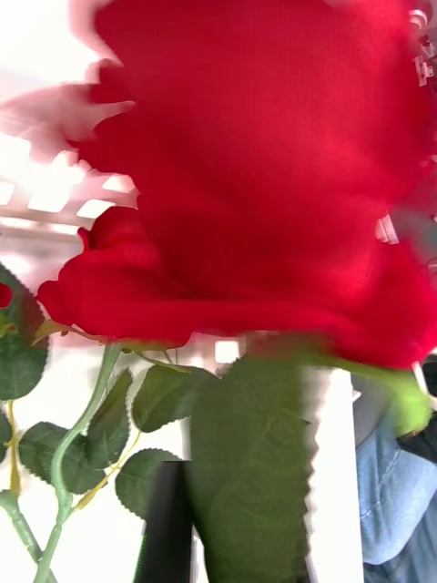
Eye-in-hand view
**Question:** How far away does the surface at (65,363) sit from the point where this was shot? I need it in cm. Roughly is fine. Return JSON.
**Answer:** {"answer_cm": 21}

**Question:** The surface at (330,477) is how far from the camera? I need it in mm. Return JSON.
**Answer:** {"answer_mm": 198}

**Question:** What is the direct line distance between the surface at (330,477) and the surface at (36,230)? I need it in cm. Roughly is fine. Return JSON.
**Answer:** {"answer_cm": 22}

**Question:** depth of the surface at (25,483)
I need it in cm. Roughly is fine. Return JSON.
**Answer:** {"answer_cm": 19}

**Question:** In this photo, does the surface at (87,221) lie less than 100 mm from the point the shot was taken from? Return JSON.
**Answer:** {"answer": false}

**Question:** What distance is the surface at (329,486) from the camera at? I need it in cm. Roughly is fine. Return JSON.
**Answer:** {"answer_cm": 20}

